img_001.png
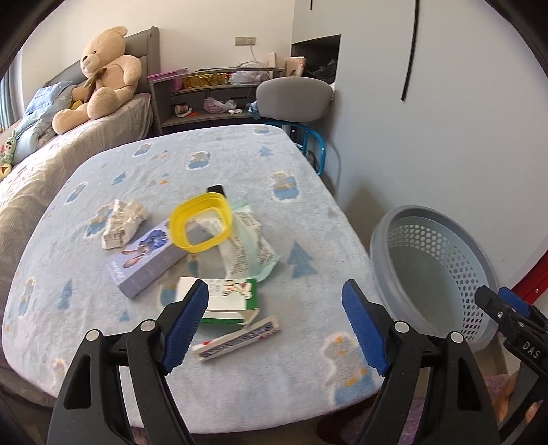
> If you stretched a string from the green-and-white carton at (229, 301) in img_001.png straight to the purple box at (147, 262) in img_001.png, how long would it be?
10.4 centimetres
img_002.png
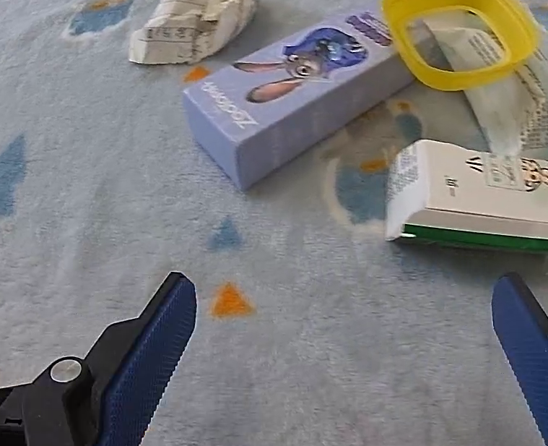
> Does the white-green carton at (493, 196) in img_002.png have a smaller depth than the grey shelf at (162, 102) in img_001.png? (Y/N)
Y
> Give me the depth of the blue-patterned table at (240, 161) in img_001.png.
41.8 centimetres
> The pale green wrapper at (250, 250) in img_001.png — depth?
22.2 centimetres
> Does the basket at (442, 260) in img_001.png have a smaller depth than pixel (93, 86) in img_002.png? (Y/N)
N
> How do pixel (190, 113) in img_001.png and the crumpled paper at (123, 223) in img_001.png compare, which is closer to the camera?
the crumpled paper at (123, 223) in img_001.png
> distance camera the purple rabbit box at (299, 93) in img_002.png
18.4 centimetres
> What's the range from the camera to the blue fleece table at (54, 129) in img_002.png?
22.1 centimetres
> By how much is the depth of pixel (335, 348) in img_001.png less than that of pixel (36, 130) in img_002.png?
4.2 centimetres
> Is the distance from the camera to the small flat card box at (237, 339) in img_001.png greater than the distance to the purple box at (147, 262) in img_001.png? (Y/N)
N
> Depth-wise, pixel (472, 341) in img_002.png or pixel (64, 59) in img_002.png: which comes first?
pixel (472, 341) in img_002.png
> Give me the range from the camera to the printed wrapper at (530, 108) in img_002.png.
17.9 centimetres
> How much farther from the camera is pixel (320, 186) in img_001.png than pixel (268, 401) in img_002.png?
21.3 centimetres
